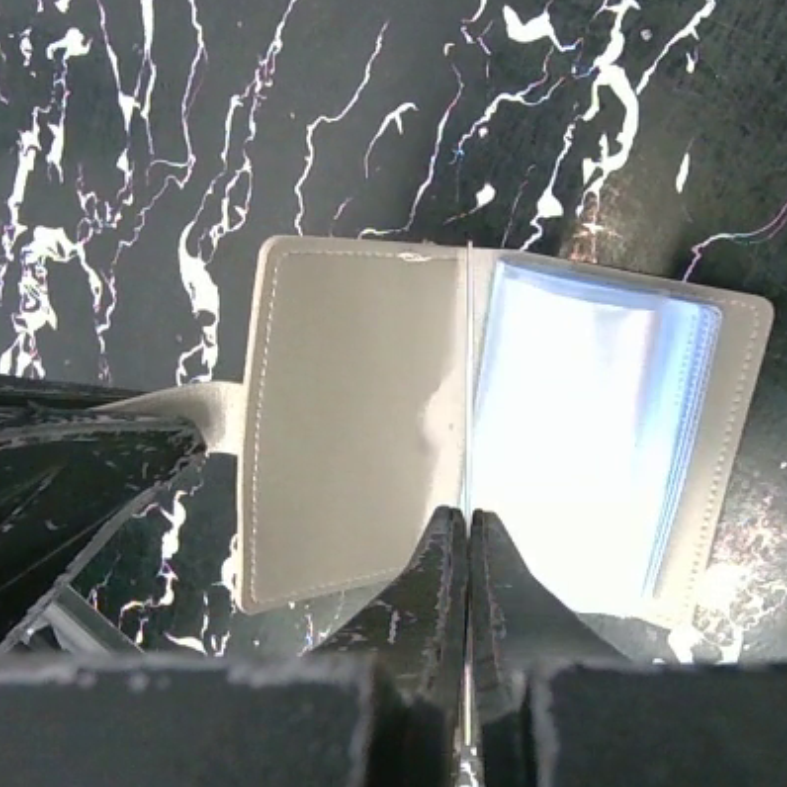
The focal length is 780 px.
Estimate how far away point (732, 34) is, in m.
0.20
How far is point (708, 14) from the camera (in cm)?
20.0
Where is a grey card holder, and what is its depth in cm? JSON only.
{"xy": [558, 394], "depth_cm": 22.5}
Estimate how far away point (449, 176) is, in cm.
24.0
